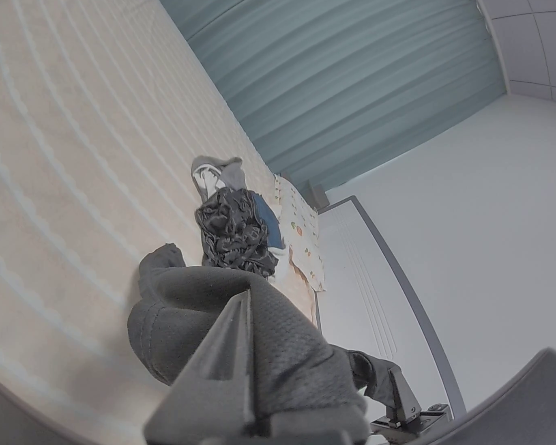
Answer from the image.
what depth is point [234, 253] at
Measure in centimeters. 51 cm.
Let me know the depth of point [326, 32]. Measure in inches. 46 in.
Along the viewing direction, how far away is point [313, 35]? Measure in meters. 1.17 m.
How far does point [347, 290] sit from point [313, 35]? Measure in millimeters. 1684 mm.
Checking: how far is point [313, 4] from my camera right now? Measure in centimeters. 103 cm.
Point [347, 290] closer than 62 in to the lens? Yes.
